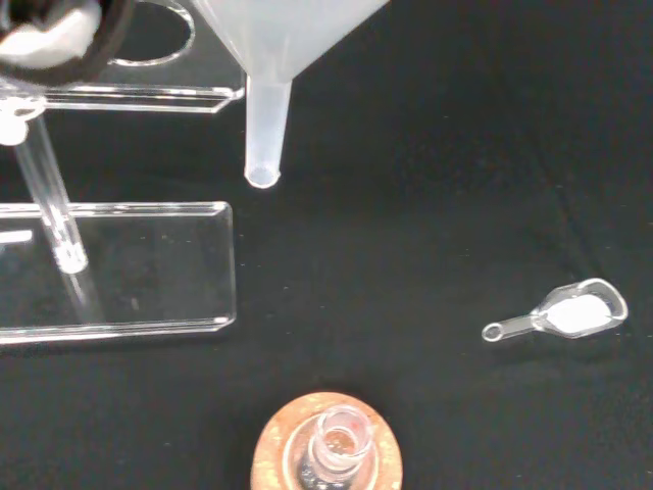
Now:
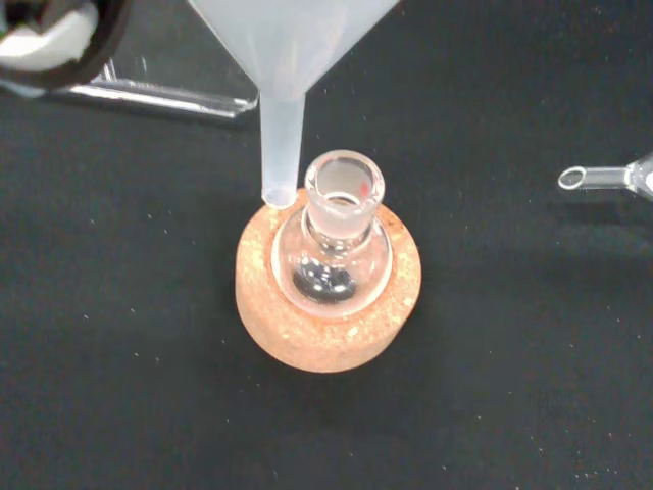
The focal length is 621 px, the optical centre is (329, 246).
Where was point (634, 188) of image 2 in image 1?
[541, 328]
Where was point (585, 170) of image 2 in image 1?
[501, 325]
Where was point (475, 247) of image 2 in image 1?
[431, 405]
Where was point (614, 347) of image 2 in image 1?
[549, 468]
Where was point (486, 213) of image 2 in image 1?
[433, 372]
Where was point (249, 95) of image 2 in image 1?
[227, 310]
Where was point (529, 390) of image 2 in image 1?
out of view
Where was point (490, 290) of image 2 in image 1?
[449, 442]
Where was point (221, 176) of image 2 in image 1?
[219, 389]
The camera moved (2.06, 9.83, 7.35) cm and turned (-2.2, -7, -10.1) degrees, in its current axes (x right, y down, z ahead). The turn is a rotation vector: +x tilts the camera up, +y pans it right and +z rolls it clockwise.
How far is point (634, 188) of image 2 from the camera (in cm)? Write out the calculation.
Same point in image 1: (541, 328)
Lens distortion: small
Corrected for the turn = (541, 328) rotated by (2.2, 7, 10.1) degrees = (611, 352)
Disparity in y = 352 − 188 = 164 px
Pixels from centre = 352 − 246 = 106 px
Depth = (focal length × move down − pixels from centre × move ahead) ÷ disparity = (621 × 9.83 − 106 × 7.35) ÷ 164 = (6104.43 − 779.1) ÷ 164 = 5325.33 ÷ 164 = 32.5 cm
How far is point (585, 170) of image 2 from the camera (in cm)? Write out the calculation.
Same point in image 1: (501, 325)
Lens distortion: small
Corrected for the turn = (501, 325) rotated by (2.2, 7, 10.1) degrees = (569, 340)
Disparity in y = 340 − 170 = 170 px
Pixels from centre = 340 − 246 = 94 px
Depth = (focal length × move down − pixels from centre × move ahead) ÷ disparity = (621 × 9.83 − 94 × 7.35) ÷ 170 = (6104.43 − 690.9) ÷ 170 = 5413.53 ÷ 170 = 31.8 cm
